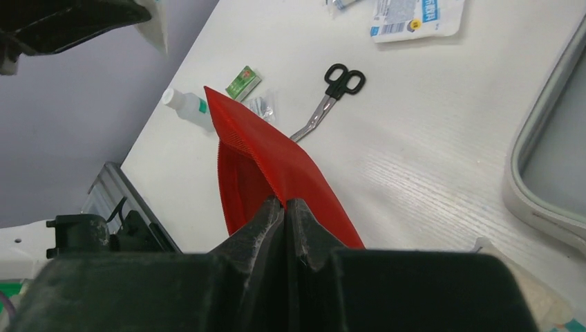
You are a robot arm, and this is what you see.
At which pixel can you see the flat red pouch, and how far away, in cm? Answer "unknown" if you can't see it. (269, 155), 16.1 cm
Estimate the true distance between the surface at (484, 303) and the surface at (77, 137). 76.3 cm.
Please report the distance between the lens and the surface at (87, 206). 68.7 cm.
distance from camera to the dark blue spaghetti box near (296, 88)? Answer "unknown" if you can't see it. unknown
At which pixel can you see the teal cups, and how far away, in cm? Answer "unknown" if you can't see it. unknown
